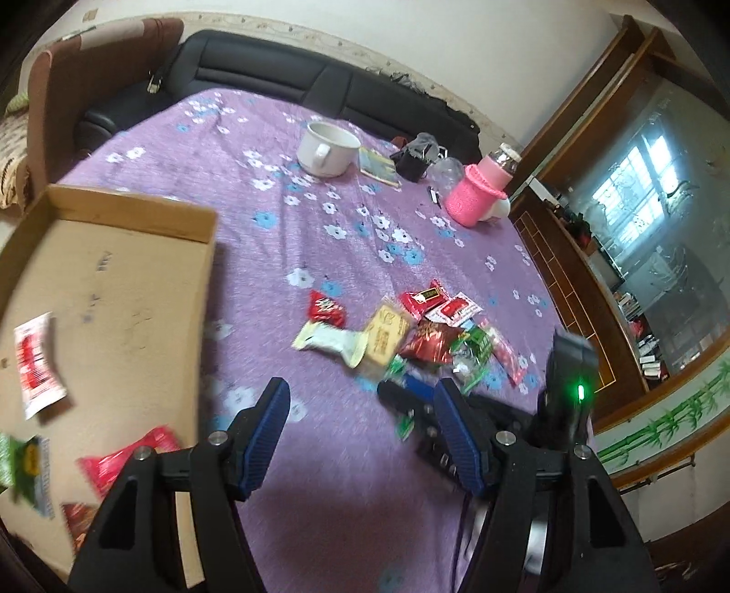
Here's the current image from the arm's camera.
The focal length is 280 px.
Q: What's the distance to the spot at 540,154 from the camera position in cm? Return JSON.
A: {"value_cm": 123}
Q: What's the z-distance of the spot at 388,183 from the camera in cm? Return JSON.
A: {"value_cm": 46}
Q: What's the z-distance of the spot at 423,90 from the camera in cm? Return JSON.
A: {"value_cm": 121}
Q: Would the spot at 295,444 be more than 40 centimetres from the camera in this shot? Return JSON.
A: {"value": false}
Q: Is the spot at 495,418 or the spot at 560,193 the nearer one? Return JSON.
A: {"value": "spot at 495,418"}
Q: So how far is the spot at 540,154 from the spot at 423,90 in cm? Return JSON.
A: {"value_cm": 78}
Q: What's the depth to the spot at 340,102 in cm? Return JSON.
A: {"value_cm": 109}
